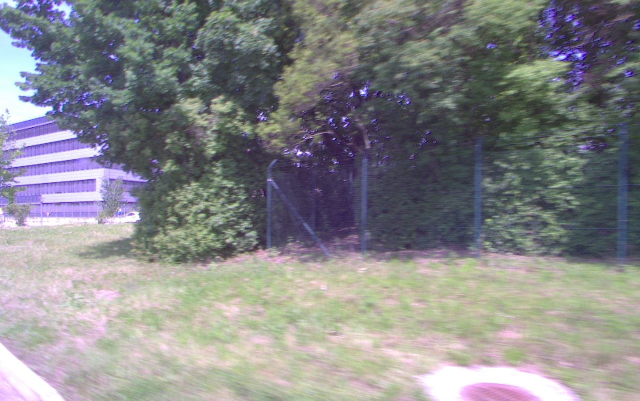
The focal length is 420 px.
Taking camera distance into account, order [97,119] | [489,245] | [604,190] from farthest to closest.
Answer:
[97,119], [489,245], [604,190]

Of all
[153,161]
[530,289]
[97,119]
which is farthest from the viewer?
[153,161]

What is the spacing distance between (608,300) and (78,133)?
580 inches

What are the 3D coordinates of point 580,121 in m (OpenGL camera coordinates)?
(5.68, 1.65, -8.92)

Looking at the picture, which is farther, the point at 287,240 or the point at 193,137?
the point at 287,240

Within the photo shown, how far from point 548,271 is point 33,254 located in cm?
1435

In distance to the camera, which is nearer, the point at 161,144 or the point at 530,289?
the point at 530,289

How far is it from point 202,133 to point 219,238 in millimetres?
2730

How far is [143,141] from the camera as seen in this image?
11168mm

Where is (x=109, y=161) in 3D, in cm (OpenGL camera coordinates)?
(-631, 110, -1293)

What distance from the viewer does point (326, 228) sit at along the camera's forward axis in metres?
13.7

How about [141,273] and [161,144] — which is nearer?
[141,273]

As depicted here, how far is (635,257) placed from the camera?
27.3 ft

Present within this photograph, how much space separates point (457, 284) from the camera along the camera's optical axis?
23.1ft

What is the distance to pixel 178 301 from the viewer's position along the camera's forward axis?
279 inches

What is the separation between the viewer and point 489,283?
6941mm

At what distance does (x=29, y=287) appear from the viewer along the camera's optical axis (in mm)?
8183

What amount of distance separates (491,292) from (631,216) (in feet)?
13.4

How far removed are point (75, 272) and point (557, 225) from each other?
11.0 meters

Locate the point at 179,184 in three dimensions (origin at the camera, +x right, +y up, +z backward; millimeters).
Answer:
(-3655, 376, -11112)

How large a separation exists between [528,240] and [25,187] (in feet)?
84.7

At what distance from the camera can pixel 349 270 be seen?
8.90 metres

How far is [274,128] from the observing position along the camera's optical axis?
32.7 feet
